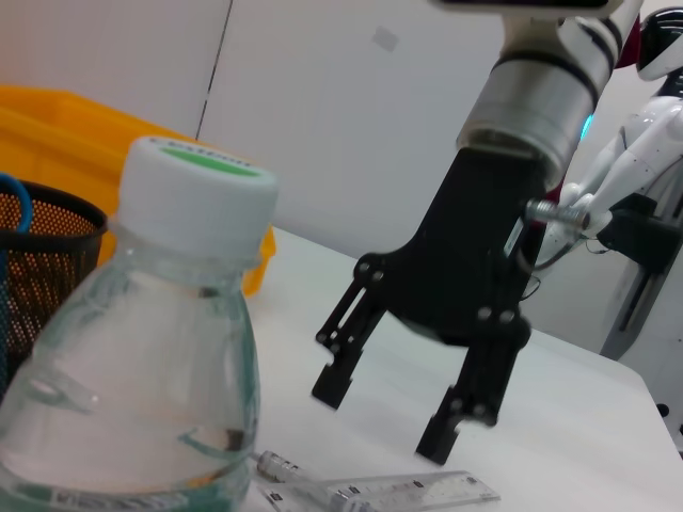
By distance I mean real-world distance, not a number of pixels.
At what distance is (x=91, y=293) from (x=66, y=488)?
0.04m

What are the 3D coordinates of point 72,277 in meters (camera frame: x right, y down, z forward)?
(-0.120, 0.009, 0.300)

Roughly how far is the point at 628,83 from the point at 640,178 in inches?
23.83

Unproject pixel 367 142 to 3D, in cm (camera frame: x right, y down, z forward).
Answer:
(4.1, -14.4, 80.3)

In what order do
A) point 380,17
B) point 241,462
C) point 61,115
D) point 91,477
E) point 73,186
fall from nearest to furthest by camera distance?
1. point 91,477
2. point 241,462
3. point 73,186
4. point 61,115
5. point 380,17

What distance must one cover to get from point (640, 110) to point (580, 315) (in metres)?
0.62

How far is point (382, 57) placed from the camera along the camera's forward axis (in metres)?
0.78

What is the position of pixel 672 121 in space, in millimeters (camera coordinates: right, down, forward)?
(817, -333, 1586)

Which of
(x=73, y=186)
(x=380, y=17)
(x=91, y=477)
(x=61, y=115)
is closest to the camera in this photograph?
(x=91, y=477)

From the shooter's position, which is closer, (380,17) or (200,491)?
(200,491)

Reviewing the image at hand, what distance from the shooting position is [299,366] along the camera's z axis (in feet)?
1.55

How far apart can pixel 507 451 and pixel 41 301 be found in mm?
315

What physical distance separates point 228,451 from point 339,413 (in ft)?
0.94

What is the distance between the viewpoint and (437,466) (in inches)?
15.77

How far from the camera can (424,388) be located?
1.652 ft

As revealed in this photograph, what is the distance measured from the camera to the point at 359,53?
0.78 metres

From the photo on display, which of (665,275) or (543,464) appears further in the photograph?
(665,275)

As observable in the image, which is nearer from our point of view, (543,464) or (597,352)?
(543,464)

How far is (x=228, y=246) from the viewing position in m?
0.13

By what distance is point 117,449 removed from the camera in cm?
13.1

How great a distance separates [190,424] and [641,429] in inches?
20.98

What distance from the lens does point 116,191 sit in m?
0.39

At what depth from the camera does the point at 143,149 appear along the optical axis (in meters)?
0.13
